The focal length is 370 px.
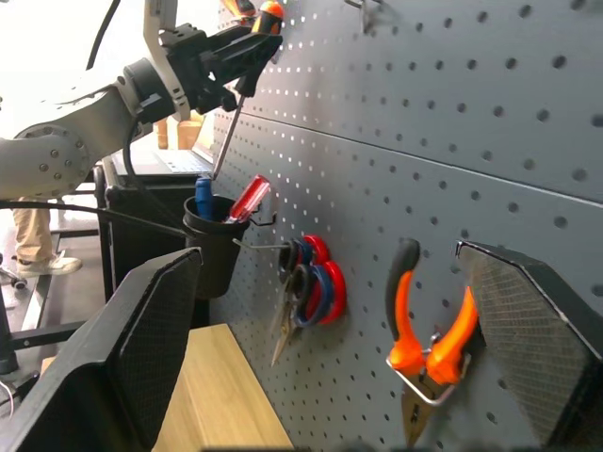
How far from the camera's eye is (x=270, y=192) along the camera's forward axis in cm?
47.8

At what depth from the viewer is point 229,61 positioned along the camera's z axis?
309 mm

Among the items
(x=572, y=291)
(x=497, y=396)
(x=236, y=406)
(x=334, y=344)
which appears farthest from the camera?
(x=236, y=406)

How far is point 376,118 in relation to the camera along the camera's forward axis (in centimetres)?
28.6

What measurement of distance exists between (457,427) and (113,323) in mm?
250

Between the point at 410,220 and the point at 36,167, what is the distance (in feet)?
0.895

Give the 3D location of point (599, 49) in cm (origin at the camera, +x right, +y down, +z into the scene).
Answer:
(13.1, -7.7, 15.8)

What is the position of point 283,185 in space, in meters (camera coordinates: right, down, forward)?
(-0.016, -0.048, 0.444)

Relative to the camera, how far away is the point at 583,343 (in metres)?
0.061

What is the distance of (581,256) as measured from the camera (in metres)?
0.170

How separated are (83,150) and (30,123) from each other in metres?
0.037

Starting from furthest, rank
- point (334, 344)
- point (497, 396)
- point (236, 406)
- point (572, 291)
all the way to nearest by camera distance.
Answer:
point (236, 406) → point (334, 344) → point (497, 396) → point (572, 291)

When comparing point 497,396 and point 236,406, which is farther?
point 236,406

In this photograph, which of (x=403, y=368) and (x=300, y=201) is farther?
(x=300, y=201)

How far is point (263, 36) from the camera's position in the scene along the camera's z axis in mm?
318

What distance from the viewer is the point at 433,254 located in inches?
9.62

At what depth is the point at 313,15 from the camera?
352mm

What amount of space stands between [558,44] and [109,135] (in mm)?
298

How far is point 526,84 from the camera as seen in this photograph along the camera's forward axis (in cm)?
18.5

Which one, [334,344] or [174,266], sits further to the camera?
[334,344]

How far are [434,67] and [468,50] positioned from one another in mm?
25

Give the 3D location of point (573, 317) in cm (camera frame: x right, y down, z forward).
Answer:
(5.0, 1.6, 6.5)

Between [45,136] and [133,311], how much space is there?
25.9cm
